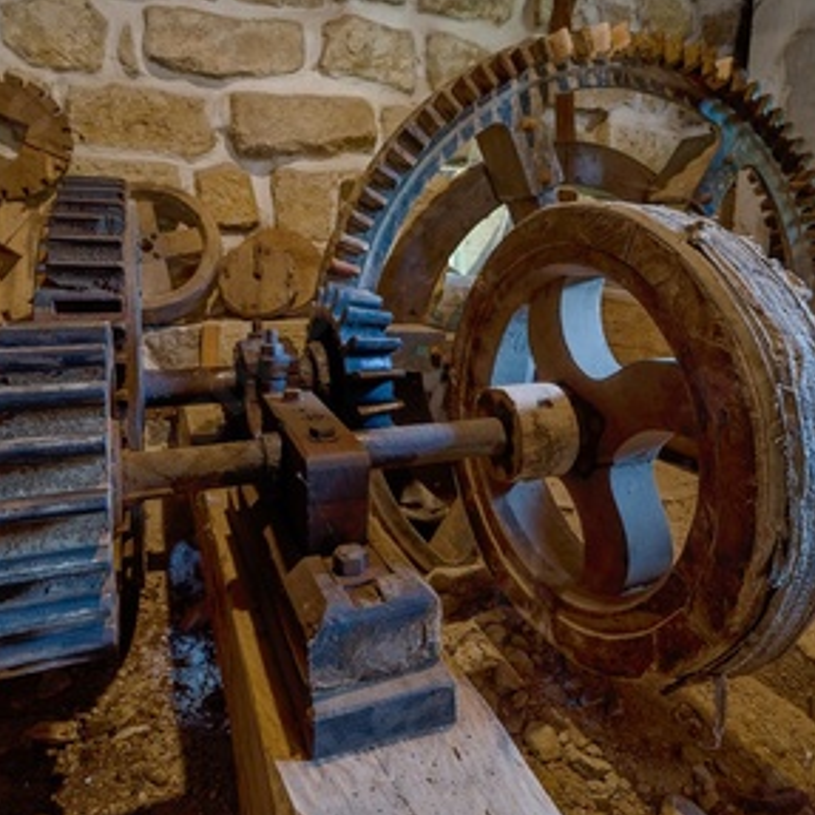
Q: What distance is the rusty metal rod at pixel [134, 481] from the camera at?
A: Around 104 cm.
